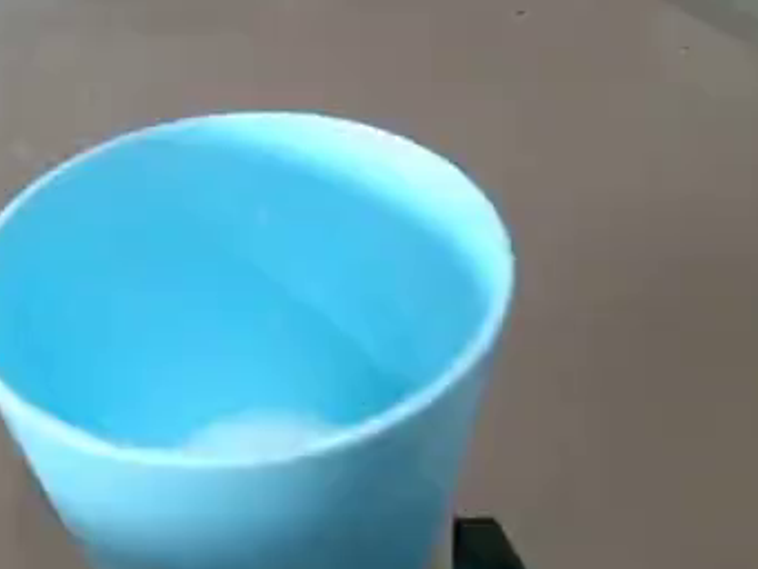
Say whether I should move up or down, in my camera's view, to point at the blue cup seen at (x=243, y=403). up
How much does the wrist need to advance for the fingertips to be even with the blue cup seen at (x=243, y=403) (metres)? 0.026 meters
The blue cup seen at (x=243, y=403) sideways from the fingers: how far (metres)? right: 0.006 meters
